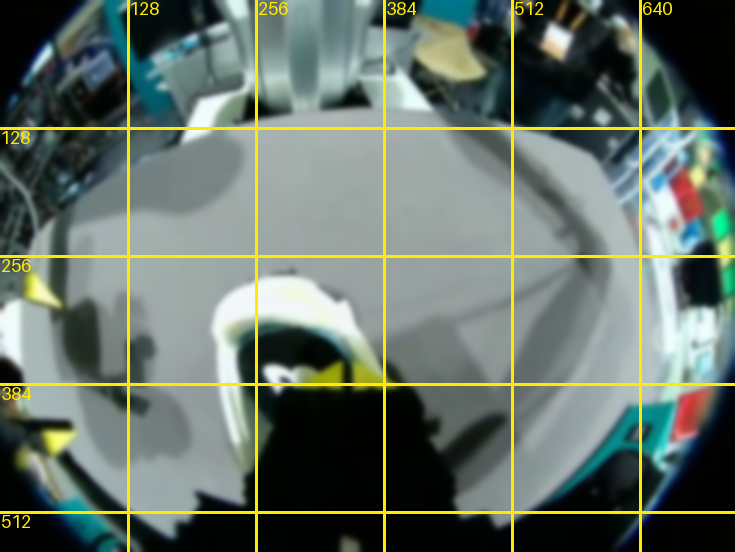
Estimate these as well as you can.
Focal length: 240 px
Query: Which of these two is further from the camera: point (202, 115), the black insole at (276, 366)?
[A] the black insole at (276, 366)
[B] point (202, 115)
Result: B
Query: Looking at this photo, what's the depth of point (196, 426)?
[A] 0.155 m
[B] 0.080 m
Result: A
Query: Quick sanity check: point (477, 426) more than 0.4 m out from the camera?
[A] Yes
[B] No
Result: B
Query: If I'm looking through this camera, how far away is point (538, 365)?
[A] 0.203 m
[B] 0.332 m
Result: A
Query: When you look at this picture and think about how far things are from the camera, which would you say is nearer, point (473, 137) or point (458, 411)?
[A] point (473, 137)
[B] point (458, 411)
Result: B
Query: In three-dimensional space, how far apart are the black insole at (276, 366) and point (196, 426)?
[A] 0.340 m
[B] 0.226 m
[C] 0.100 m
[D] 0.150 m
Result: D
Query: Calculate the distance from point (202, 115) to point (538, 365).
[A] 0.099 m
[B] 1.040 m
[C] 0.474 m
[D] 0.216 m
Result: B
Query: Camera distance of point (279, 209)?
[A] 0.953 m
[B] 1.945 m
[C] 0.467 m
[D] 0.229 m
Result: D
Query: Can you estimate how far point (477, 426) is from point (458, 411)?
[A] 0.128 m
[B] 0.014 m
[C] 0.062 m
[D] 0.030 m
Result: D
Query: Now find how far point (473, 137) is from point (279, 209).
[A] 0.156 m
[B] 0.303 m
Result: B
